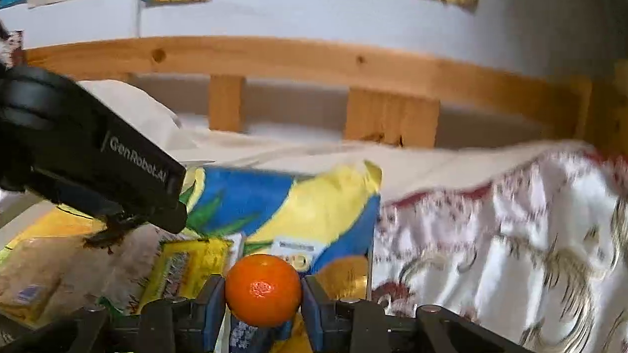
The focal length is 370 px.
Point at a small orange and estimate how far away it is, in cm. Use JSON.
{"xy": [263, 286], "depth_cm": 12.6}
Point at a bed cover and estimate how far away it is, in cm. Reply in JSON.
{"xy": [534, 242], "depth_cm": 23.4}
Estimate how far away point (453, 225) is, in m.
0.298
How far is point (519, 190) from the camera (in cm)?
28.3
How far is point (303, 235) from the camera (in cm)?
32.5
